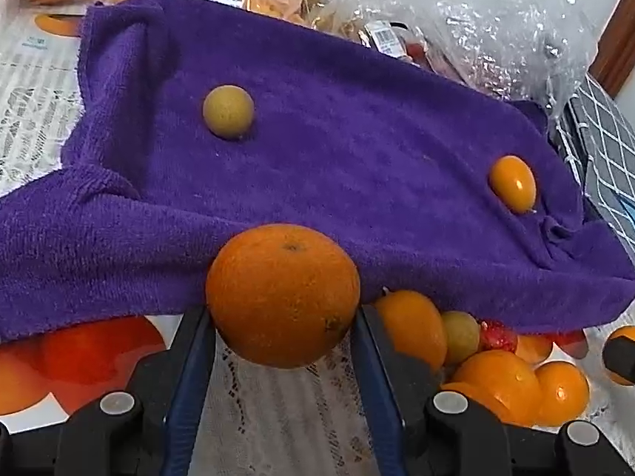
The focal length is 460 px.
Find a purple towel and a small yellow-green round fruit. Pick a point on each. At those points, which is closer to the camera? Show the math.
Purple towel: pixel (369, 149), depth ≈ 28.0 cm
Small yellow-green round fruit: pixel (229, 109), depth ≈ 22.2 cm
Comparison: 22.2 < 28.0
Closer to the camera: small yellow-green round fruit
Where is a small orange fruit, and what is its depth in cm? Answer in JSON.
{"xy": [414, 323], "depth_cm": 15.4}
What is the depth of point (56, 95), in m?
0.22
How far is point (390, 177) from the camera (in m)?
0.26
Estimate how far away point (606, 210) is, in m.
0.34
